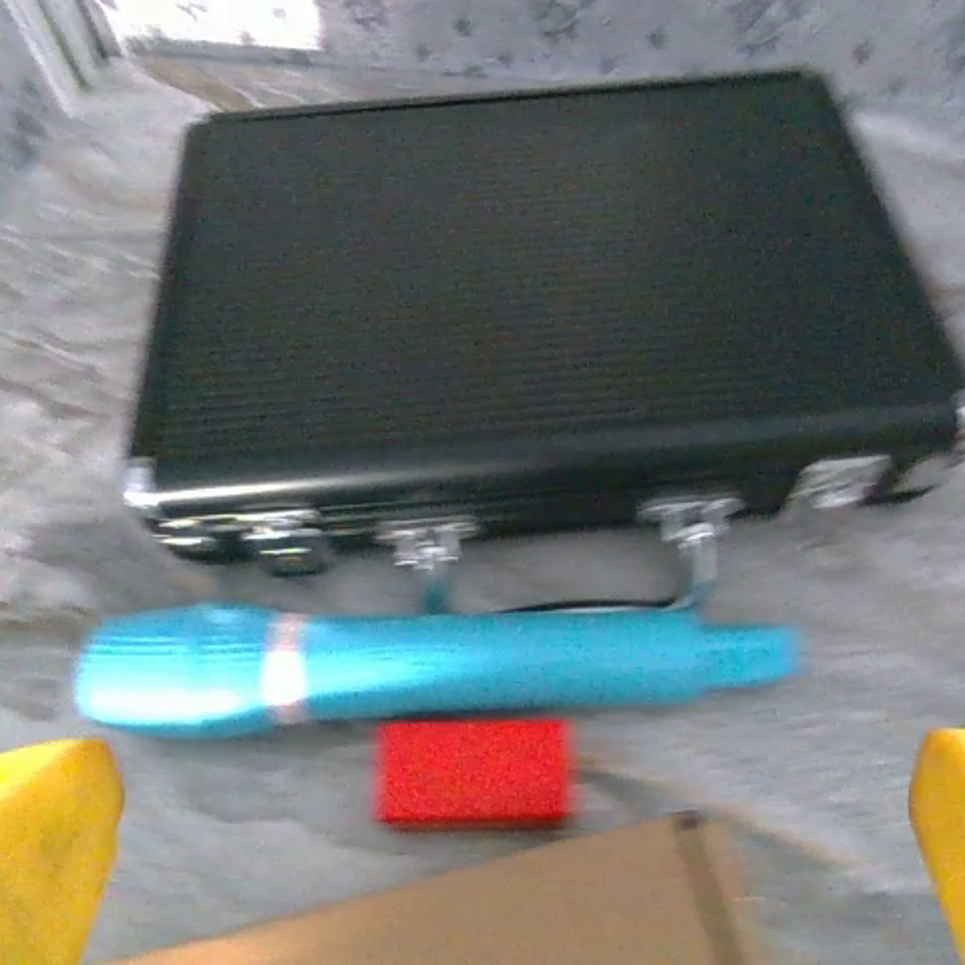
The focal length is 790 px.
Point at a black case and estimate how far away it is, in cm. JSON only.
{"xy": [537, 310], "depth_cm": 28.9}
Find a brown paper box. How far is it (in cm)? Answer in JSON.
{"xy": [640, 893], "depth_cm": 20.5}
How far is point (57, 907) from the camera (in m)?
0.082
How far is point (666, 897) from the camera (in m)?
0.204
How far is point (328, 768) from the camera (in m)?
0.271
